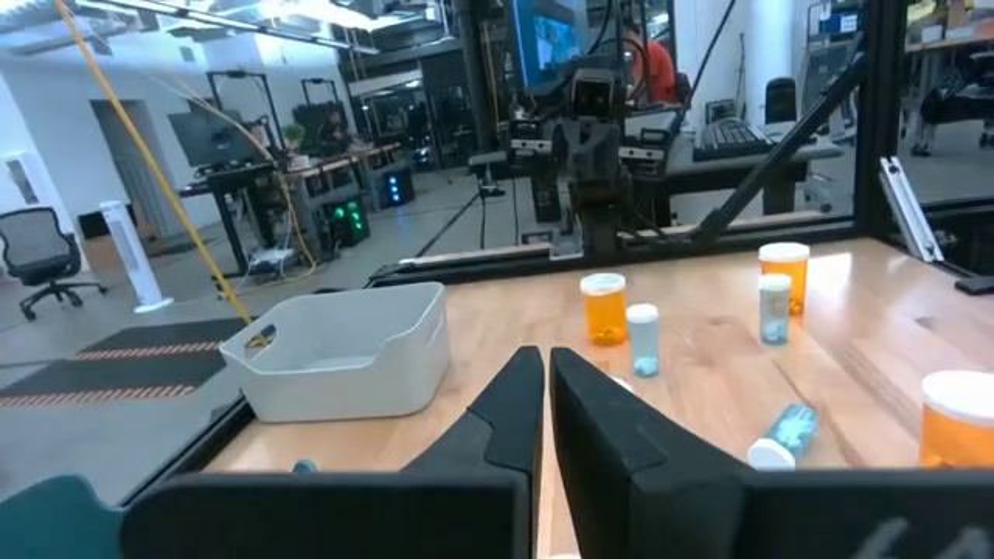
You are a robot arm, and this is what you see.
Which way should the camera pan to push the white cap at (764, 449) further from the centre of the view, left or right? left
Is the white cap at (764, 449) more or less of a hazard to an arm working on the left side of the view than to one on the right? less
Cropping slivers off the image's upper edge, which object is lost sooner, the white cap at (764, 449) or the pale blue bottle at (643, 312)? the pale blue bottle
